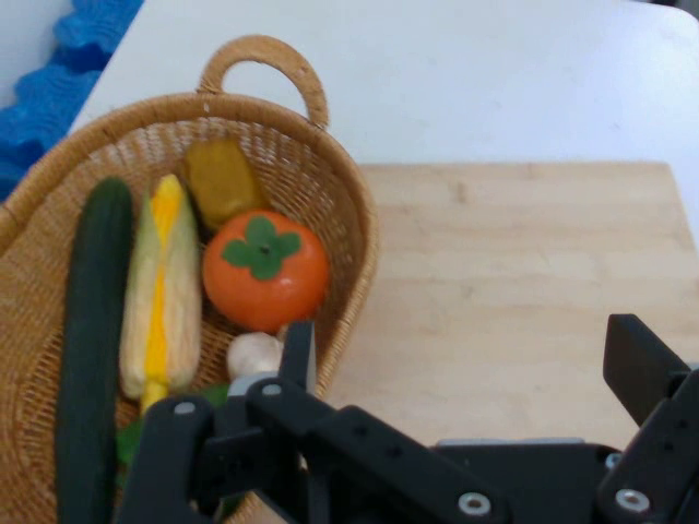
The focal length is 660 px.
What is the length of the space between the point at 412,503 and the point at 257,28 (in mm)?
681

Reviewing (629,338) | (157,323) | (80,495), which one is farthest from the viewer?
(157,323)

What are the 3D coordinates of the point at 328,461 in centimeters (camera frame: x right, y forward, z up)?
(-0.4, 11.4, -3.5)

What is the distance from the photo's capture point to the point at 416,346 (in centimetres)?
50.3

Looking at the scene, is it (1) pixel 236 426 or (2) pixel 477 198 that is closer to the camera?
(1) pixel 236 426

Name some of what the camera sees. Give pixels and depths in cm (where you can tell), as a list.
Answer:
- garlic (253,355): 44.5 cm
- pepper (137,438)

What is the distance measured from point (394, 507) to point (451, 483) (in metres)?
0.011

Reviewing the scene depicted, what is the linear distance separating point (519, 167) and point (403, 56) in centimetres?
18.3

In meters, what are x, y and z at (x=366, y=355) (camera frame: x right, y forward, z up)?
(0.012, 0.499, -0.071)

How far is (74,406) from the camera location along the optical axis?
416mm

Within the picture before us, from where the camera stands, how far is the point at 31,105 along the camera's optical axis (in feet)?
2.410

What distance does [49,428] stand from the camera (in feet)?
1.508

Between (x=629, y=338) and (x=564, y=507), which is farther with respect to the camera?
(x=629, y=338)

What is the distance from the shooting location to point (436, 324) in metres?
0.514

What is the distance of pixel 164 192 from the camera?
527 millimetres

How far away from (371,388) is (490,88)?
34.6cm

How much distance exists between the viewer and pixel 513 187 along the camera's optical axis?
590 mm

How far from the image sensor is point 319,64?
0.679 meters
